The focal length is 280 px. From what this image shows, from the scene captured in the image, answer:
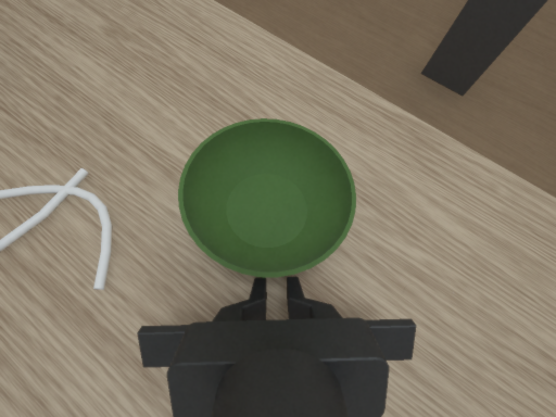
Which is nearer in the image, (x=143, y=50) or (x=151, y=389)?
(x=151, y=389)

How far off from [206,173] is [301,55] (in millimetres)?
183

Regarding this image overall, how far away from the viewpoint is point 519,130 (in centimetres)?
117.5

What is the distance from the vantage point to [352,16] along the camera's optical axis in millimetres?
1409

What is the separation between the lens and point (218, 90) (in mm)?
266

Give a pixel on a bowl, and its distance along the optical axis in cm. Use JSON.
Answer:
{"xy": [267, 198], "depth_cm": 21.9}

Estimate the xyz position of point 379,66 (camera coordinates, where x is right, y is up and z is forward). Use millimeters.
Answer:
(468, 653, 1270)

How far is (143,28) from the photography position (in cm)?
29.4

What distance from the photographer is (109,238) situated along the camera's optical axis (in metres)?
0.195

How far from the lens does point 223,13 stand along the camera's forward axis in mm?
315

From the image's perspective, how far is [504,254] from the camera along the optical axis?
220 mm

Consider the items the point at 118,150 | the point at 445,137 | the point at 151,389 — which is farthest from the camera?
the point at 445,137

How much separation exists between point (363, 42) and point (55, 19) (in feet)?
4.478

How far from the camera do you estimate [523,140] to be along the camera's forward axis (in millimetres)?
1154

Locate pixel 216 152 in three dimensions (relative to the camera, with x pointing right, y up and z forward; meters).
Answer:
(-0.046, 0.042, 0.206)

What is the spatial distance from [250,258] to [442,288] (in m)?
0.144

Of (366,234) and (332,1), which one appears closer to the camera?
(366,234)

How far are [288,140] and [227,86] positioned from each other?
10.2cm
